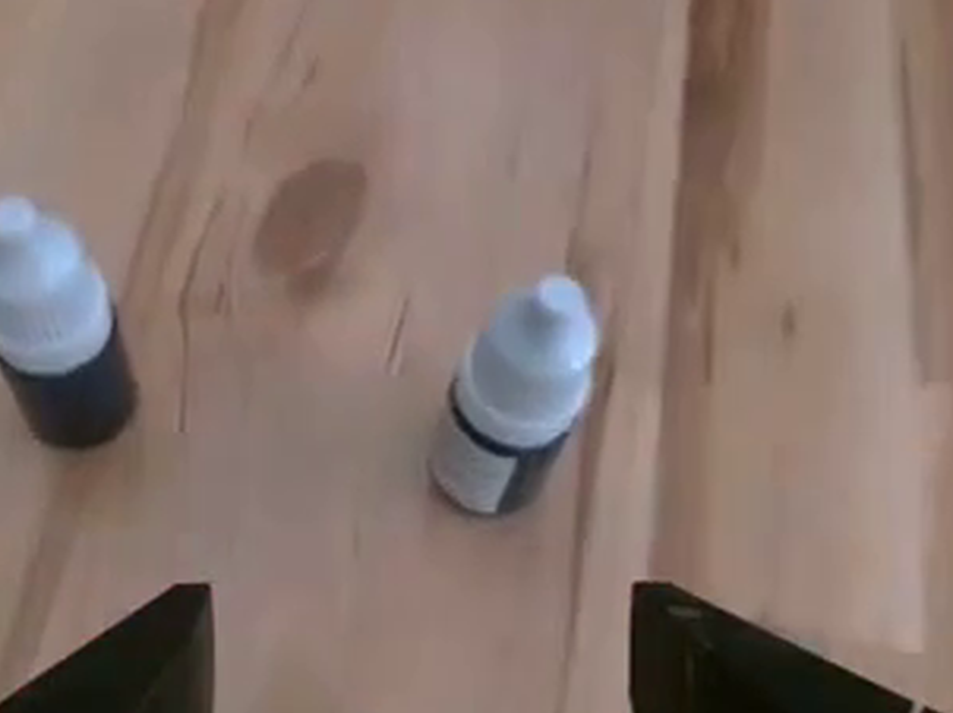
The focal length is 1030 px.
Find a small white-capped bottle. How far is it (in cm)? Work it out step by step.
Pixel: (519, 395)
Opposite edges: (462, 367), (575, 423)
Span in the image = sqrt((575 - 462)**2 + (423 - 367)**2) = 126 px
True span ~ 1.7 cm
Depth = focal length * true span / span in the image = 1030 * 1.7 / 126 = 13.9 cm
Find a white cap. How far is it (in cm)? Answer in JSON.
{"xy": [36, 282], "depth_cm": 13.2}
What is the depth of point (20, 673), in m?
0.154
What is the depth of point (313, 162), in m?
0.201
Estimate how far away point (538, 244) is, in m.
0.192
